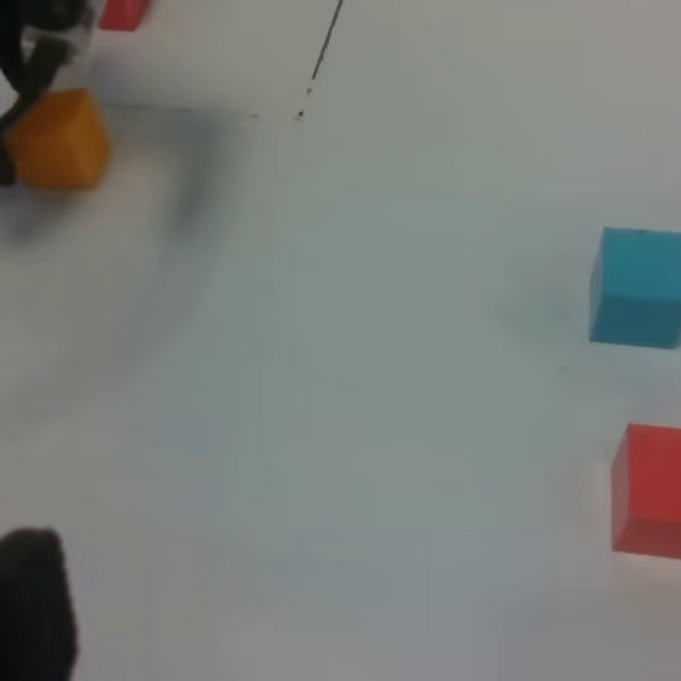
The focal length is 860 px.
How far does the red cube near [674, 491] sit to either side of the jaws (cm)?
right: 11.9
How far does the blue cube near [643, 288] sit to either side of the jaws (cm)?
right: 12.8
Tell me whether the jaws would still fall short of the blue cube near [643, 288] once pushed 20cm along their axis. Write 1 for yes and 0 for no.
1
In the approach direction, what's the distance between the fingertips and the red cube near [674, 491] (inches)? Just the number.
7.3
